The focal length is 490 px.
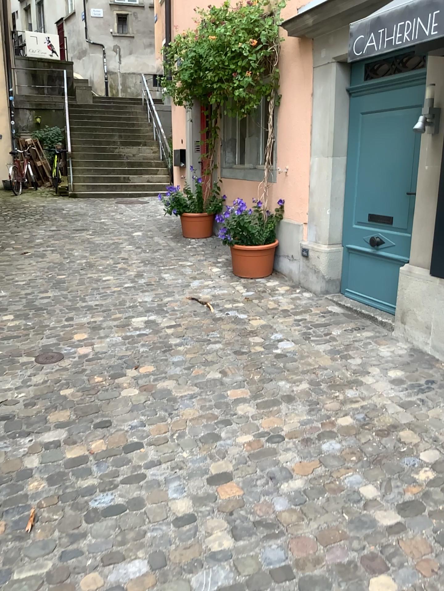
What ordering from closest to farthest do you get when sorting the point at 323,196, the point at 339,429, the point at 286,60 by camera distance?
the point at 339,429 → the point at 323,196 → the point at 286,60

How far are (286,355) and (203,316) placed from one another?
96cm

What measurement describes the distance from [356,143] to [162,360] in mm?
2501

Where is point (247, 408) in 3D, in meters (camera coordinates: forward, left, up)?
(2.83, -0.15, -0.69)

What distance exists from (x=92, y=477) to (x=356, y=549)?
1.19 meters

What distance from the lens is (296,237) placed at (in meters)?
4.94

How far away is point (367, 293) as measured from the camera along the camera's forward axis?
427 cm

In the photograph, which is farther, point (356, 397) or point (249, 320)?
point (249, 320)

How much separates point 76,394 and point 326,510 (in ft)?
5.30

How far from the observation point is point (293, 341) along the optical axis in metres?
3.67

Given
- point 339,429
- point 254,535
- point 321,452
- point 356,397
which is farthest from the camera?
point 356,397

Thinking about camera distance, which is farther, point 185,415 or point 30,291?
point 30,291

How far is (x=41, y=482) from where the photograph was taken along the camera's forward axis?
7.40 ft

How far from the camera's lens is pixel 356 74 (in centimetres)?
411

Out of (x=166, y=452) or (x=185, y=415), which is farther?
(x=185, y=415)

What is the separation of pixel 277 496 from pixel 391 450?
2.19ft

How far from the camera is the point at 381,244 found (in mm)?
4078

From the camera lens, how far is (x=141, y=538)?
195 centimetres

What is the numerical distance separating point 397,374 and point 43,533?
2.25 m

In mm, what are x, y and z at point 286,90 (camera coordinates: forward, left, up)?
(4930, -657, 1992)

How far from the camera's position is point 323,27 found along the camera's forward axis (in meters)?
4.19

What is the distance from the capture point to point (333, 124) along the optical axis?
14.3 feet

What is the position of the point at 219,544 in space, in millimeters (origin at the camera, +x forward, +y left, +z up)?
(1913, 5, -994)
